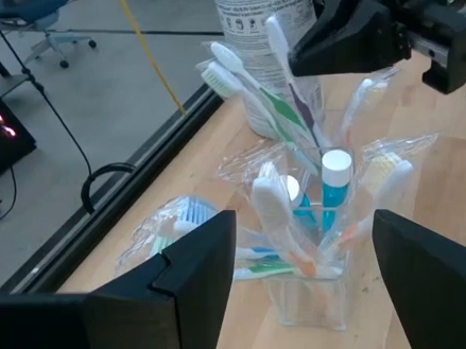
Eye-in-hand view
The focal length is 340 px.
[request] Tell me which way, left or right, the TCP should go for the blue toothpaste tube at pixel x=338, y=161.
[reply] Right.
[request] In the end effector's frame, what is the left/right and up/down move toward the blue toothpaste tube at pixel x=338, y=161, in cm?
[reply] Right by 4.0 cm and down by 3.4 cm.
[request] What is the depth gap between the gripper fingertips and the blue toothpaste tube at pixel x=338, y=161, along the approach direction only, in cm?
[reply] 14.8 cm.
